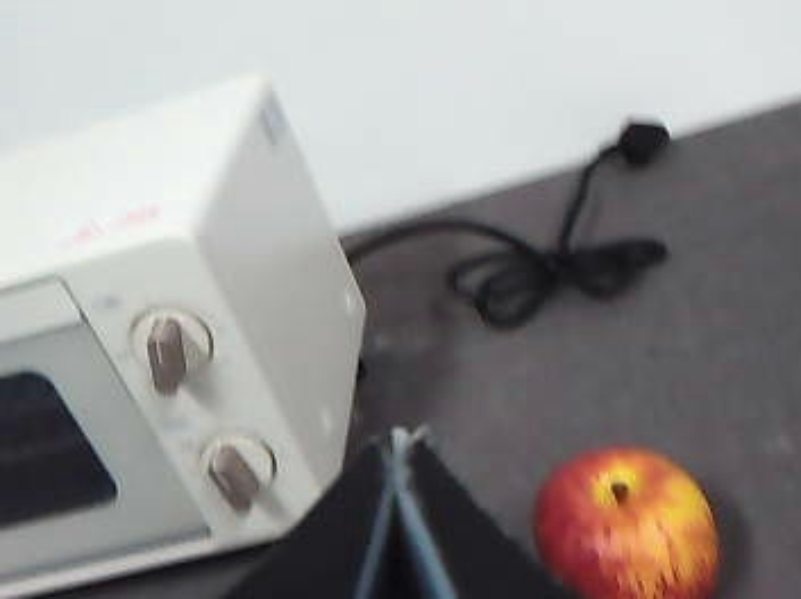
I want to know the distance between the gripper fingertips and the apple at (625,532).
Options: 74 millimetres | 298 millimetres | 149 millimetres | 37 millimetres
298 millimetres
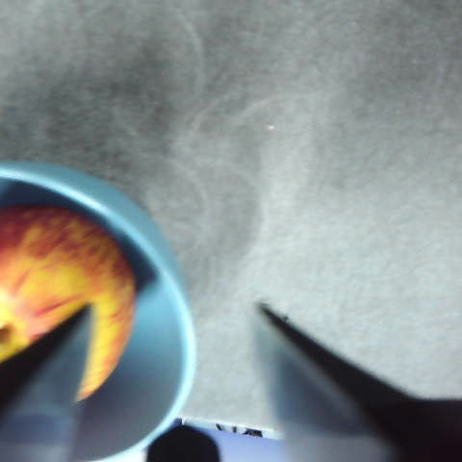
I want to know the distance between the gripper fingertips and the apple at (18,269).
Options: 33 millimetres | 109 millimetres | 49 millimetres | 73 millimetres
49 millimetres
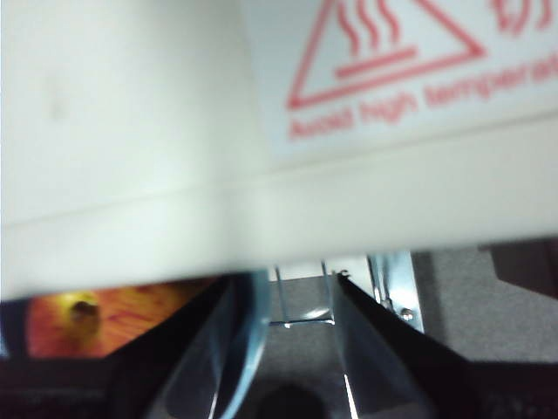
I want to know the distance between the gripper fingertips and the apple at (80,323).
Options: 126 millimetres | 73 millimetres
73 millimetres
